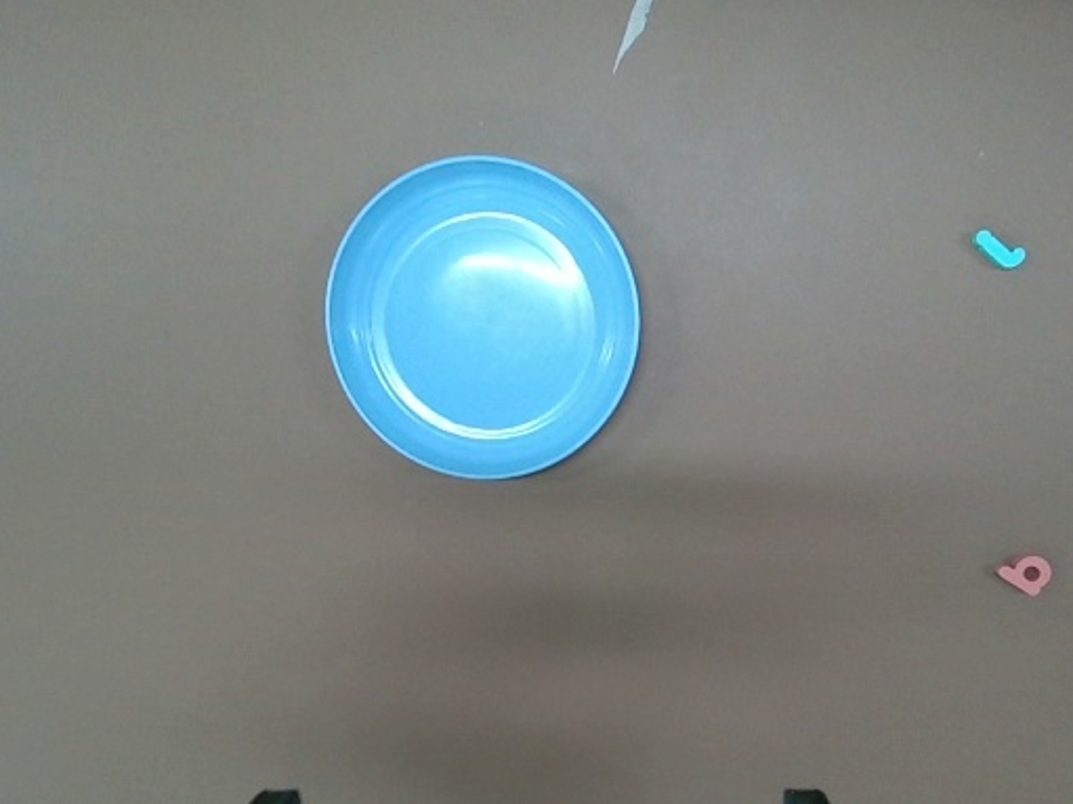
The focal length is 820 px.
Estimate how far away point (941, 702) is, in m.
0.569
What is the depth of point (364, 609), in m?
0.572
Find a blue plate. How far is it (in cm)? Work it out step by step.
Position in the image: (479, 311)
Endpoints: (482, 158), (482, 477)
Size in pixels = 477 - 158 = 319 px
True size ~ 19.7 cm
Distance from the camera = focal length * true size / size in pixels = 820 * 19.7 / 319 = 50.6 cm
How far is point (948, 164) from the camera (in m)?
0.496
